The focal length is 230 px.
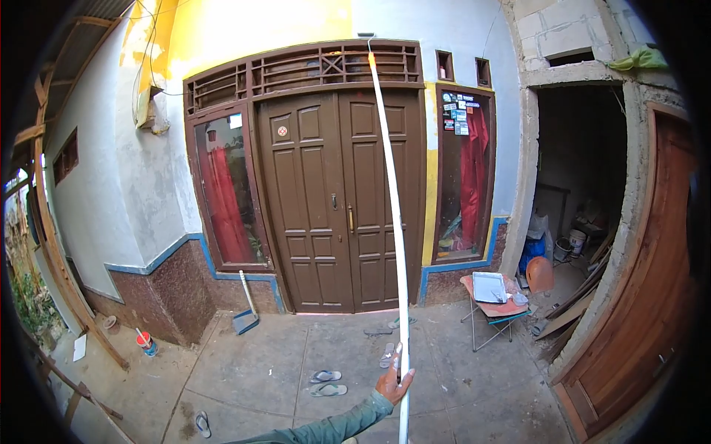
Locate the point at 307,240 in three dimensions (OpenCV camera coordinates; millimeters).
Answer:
(-379, 133, 1826)

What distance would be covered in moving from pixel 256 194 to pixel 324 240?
651 mm

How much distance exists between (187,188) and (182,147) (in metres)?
0.348

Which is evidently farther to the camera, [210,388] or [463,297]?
[463,297]

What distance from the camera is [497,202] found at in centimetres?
163.5

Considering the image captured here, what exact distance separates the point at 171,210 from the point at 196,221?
0.851 feet

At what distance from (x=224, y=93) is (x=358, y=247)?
5.439ft

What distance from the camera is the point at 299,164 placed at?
1604 millimetres

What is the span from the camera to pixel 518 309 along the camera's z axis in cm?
123.3

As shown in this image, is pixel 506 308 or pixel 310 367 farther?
pixel 310 367

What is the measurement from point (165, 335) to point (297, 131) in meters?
2.172

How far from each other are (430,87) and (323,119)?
0.789 metres

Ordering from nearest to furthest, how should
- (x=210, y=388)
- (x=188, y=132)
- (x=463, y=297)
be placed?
(x=210, y=388) < (x=188, y=132) < (x=463, y=297)

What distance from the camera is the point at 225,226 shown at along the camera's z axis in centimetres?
190.0

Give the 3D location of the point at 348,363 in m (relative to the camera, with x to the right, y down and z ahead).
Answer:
(-0.048, 1.044, 1.485)

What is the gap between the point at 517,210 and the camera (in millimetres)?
1570

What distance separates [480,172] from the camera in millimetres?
1621

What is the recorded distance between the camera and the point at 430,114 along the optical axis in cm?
138.6

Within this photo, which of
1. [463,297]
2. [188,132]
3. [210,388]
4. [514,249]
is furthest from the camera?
[463,297]

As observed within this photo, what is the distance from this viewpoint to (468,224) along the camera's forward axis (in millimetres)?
1824

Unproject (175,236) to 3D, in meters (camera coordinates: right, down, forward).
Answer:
(-1.517, 0.103, 1.496)

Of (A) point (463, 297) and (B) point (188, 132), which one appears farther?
(A) point (463, 297)

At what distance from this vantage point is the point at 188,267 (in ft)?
5.448
